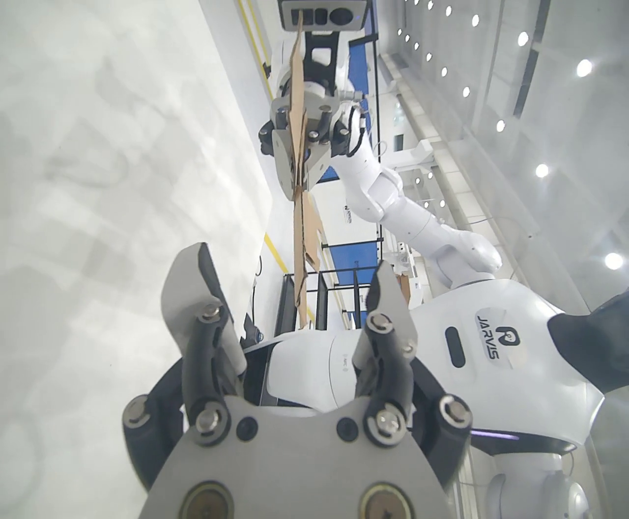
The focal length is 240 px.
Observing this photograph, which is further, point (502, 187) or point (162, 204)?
point (502, 187)

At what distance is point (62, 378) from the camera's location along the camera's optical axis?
0.590ft

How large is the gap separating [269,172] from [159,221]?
2.348 meters

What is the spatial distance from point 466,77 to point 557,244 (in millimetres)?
3603

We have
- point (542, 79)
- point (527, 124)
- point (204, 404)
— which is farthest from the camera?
point (527, 124)

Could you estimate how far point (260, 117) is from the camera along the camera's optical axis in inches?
89.50

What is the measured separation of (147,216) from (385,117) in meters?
6.699

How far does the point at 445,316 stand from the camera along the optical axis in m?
0.430

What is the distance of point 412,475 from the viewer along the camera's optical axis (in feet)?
0.163

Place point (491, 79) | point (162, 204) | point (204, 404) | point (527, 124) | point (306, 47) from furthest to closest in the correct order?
point (491, 79), point (527, 124), point (162, 204), point (306, 47), point (204, 404)

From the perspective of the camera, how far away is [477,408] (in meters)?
0.344

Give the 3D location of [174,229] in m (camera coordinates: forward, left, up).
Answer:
(0.328, 0.178, 0.048)

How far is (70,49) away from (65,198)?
14.9cm

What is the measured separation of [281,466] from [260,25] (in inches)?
125.38

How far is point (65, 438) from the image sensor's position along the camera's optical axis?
6.78 inches

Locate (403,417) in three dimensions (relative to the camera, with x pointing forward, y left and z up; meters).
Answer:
(0.061, -0.028, -0.041)

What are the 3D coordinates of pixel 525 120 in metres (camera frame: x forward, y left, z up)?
(3.393, -3.543, 2.249)

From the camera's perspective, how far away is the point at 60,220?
19.1 cm

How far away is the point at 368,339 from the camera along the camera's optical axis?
8.8cm

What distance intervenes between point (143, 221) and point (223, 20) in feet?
7.771

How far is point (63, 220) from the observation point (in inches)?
7.61

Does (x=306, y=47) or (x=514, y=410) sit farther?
(x=514, y=410)

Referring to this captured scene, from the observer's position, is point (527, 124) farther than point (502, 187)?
No
